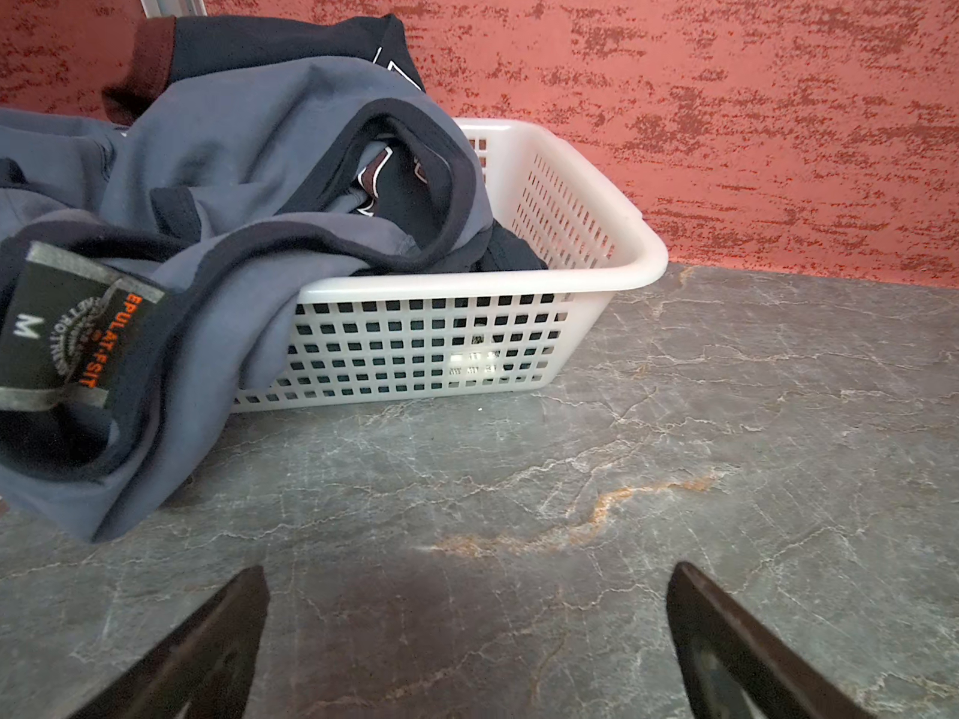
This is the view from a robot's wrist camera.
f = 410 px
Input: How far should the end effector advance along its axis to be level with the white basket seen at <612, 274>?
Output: Close to 114 millimeters.
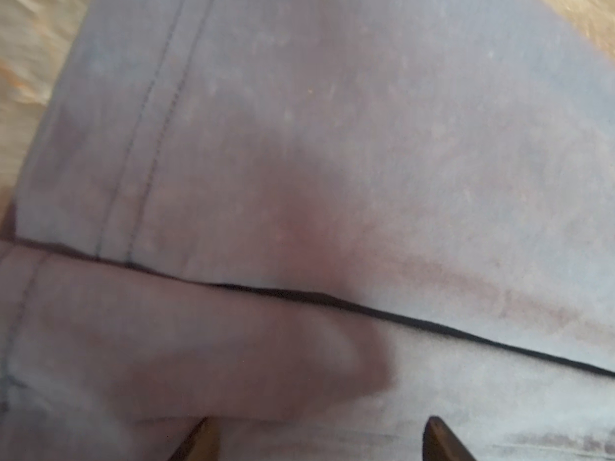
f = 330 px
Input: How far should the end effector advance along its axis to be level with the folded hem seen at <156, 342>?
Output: Close to 8 millimeters.
